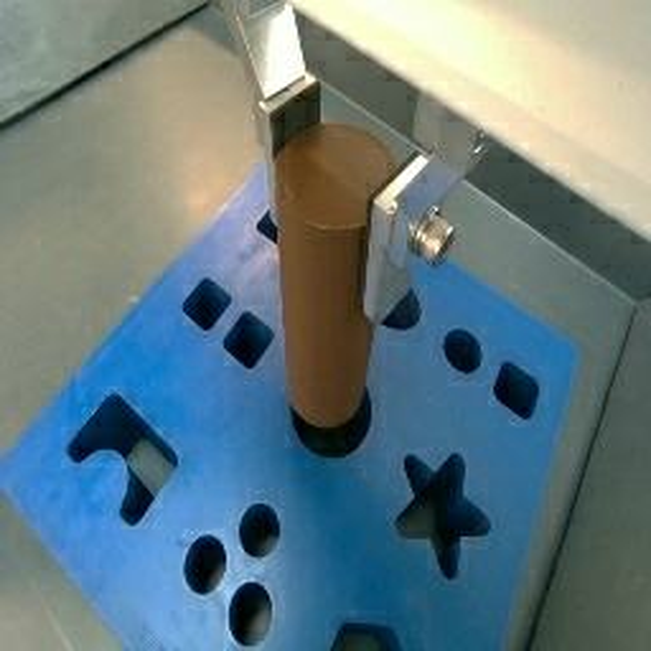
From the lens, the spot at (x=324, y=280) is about 0.13 meters away.
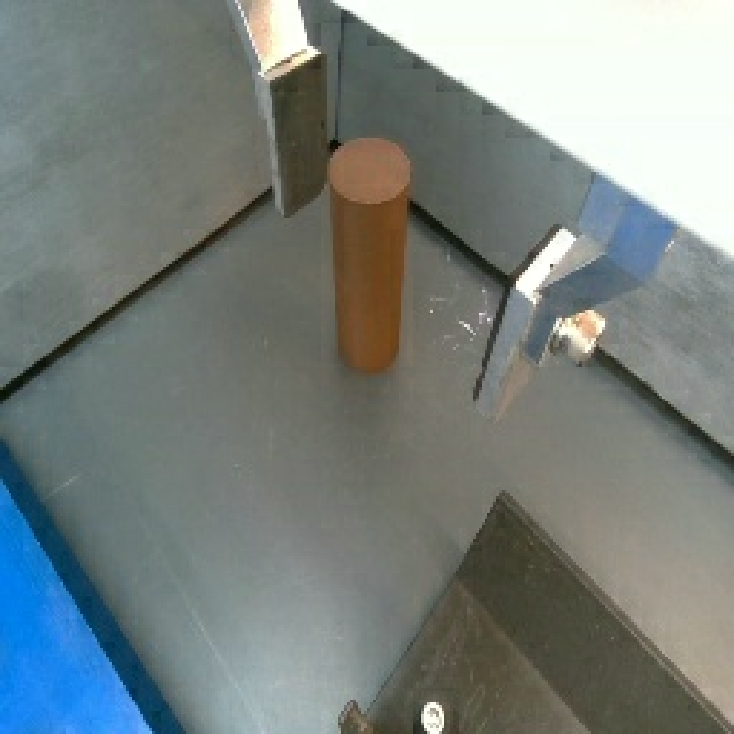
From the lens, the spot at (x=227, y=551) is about 0.24 meters away.
